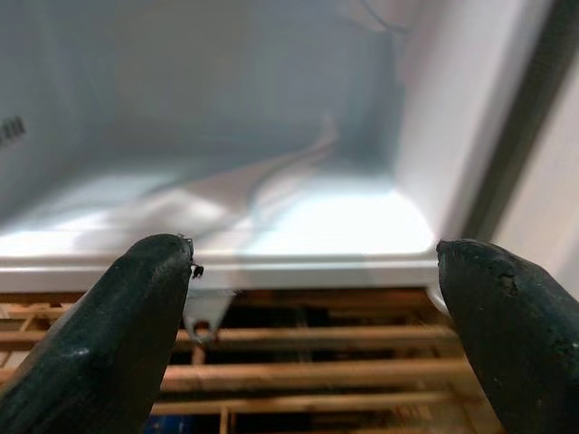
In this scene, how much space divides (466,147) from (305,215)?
5.27 inches

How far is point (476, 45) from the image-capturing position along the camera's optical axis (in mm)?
220

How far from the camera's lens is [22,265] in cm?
25.7

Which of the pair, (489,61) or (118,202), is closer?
(489,61)

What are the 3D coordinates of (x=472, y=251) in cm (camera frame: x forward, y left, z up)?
(8.4, -4.3, -1.0)

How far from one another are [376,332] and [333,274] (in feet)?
0.166

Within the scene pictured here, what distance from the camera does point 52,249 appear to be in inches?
10.35

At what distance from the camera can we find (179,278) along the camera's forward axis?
0.294 feet

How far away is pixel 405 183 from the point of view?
1.059 feet

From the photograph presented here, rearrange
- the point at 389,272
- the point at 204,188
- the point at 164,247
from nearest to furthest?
the point at 164,247 → the point at 389,272 → the point at 204,188

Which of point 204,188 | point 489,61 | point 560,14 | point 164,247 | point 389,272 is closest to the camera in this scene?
point 164,247

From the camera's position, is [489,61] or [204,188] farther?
[204,188]

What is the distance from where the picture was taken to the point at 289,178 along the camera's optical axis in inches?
14.27

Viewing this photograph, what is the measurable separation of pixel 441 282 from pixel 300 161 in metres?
0.303

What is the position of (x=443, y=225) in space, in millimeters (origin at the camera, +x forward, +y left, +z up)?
(262, -112, -11)

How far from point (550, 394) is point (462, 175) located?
197 mm

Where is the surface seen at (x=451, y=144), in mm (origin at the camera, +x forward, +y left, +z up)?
(249, -112, 45)

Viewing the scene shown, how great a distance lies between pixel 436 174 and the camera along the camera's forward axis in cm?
27.1

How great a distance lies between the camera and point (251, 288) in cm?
27.5

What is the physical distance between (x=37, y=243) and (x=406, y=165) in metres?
0.300

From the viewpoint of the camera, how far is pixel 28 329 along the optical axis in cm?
25.8

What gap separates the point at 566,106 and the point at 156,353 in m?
0.194
